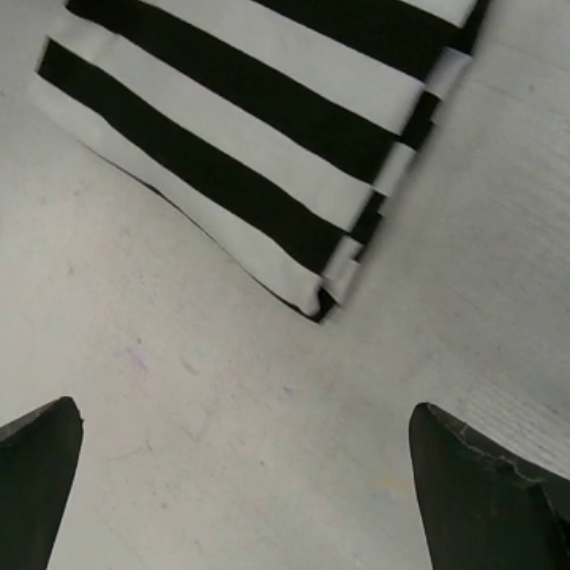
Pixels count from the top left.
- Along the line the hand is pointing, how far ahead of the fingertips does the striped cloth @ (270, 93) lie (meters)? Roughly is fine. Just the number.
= 0.18
